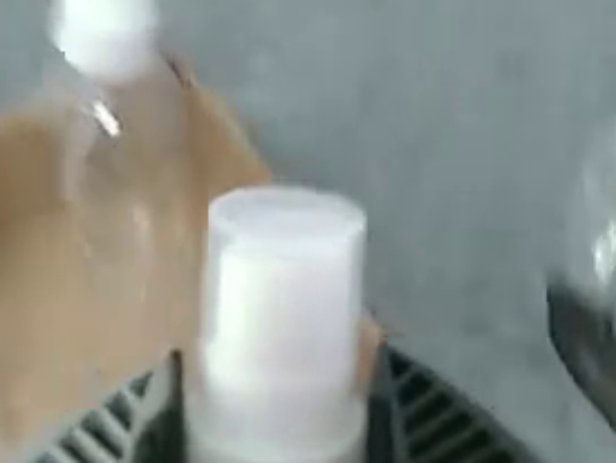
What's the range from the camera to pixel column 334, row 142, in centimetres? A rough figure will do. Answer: 35
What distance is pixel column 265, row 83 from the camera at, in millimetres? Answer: 371
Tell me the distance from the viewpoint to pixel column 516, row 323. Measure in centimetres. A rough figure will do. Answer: 31
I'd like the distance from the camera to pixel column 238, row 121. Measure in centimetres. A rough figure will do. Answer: 36
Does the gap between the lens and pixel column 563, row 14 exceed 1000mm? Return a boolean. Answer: False
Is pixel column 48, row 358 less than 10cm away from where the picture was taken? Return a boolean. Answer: False
